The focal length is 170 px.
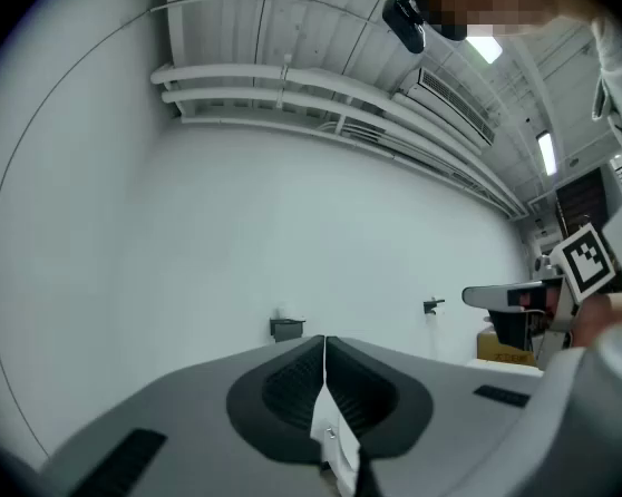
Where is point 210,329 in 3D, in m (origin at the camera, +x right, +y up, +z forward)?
(-0.532, -0.416, 0.758)

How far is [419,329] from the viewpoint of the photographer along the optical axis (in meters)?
1.050

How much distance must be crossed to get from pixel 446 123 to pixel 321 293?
184.2 cm

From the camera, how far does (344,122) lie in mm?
1296

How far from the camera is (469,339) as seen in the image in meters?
1.155

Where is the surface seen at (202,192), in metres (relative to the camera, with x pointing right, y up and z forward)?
(-0.706, 0.369, 0.975)

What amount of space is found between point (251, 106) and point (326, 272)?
5.616ft

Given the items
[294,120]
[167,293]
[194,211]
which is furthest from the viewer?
[294,120]

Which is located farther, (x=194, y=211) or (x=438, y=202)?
(x=438, y=202)

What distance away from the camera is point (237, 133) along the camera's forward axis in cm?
119.4

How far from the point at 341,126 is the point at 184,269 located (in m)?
1.563

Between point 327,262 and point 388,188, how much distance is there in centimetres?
93.7

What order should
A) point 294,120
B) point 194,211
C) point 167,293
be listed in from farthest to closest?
point 294,120 > point 194,211 > point 167,293

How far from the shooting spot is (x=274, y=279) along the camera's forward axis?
3.032ft

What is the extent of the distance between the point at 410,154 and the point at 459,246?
3.757 ft

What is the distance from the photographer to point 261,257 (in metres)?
0.943

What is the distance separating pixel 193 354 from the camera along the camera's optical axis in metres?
0.688

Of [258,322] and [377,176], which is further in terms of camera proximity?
[377,176]

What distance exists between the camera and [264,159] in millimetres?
1164

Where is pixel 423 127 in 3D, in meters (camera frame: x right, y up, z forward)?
(0.951, 1.070, 1.112)

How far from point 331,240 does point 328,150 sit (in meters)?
0.838

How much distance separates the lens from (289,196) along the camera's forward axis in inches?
43.80

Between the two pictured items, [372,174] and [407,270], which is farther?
[372,174]
